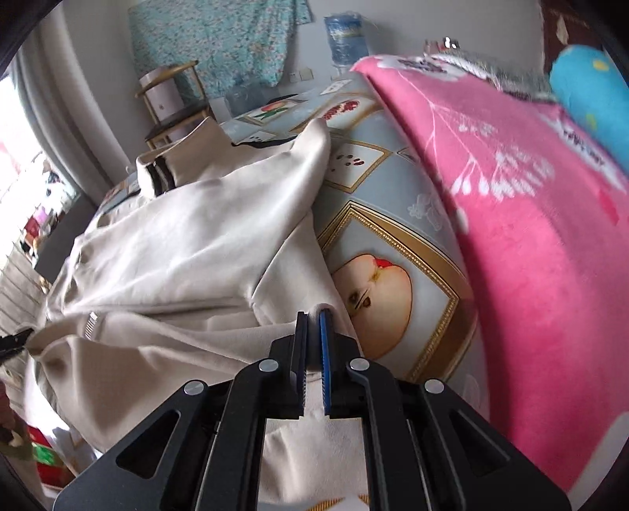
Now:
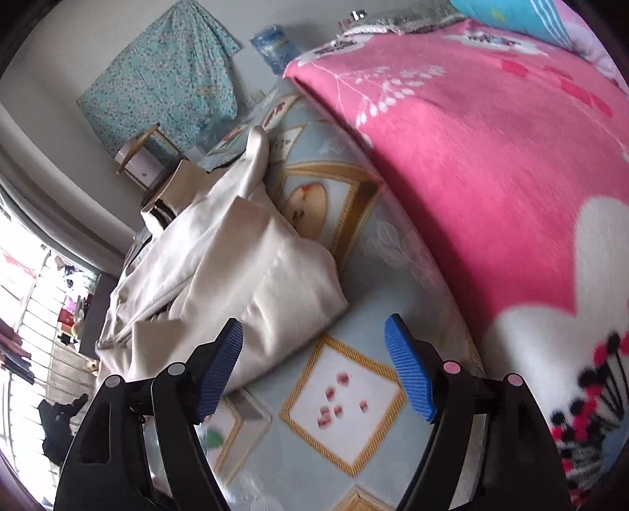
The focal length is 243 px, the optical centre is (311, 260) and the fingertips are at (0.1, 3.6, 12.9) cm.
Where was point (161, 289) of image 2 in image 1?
[129, 294]
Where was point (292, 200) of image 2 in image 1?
[354, 268]
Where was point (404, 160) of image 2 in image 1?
[504, 283]
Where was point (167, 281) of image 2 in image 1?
[140, 287]
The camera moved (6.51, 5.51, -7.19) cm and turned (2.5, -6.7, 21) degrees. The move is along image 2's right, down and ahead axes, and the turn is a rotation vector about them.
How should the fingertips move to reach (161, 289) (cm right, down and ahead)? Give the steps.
Match in image 1: (129, 294)
Lens distortion: too large to triangulate
Depth ~ 26.7 cm
Right of the camera ~ -19.2 cm
Down from the camera ~ 3.7 cm
From the fingertips = (right, down, depth) - fingertips = (-19.2, 3.7, 26.7) - (0.1, 3.6, 12.9) = (-19.3, 0.1, 13.8) cm
Between the fingers? no
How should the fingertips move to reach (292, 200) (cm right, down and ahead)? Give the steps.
Match in image 1: (354, 268)
Lens distortion: small
With the camera's turn undone = (354, 268) rotated by (-2.5, 6.7, -21) degrees = (385, 257)
Shift in x = 385 - 292 = 93 px
Pixels from centre = 385 - 311 = 74 px
Depth = (focal length * move right - pixels from centre * move ahead) / shift = (243 * 6.51 - 74 * (-7.19)) / 93 = (1581.93 - (-532.06)) / 93 = 2113.99 / 93 = 22.7 cm
Right of the camera ~ -1.8 cm
Down from the camera ~ -5.8 cm
From the fingertips = (right, down, depth) - fingertips = (-1.8, -5.8, 22.7) - (0.1, 3.6, 12.9) = (-1.9, -9.4, 9.8) cm
Between the fingers? no
